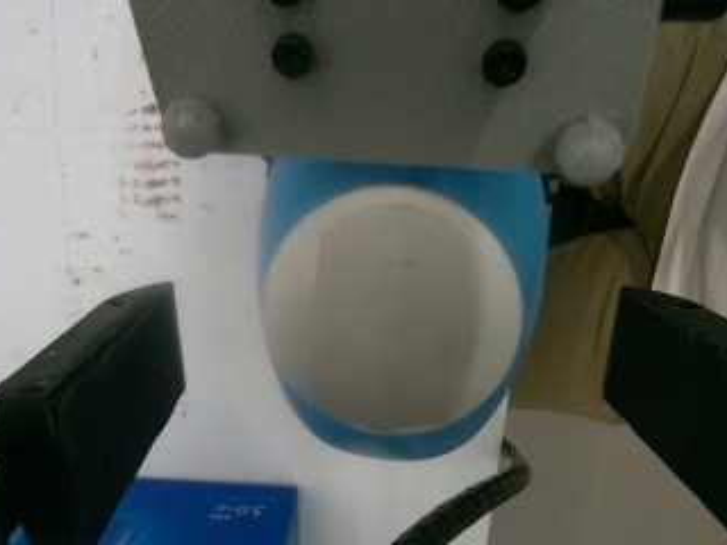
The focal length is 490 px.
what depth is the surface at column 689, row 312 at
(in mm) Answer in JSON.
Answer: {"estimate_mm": 88}
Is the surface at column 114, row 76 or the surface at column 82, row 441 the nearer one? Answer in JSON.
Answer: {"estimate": "surface at column 82, row 441"}
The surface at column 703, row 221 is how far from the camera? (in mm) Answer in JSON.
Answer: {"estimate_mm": 380}
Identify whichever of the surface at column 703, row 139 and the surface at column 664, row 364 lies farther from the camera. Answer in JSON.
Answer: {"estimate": "surface at column 703, row 139"}
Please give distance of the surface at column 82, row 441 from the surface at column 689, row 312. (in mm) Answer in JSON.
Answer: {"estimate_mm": 100}
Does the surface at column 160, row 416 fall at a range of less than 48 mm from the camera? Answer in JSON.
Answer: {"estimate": false}
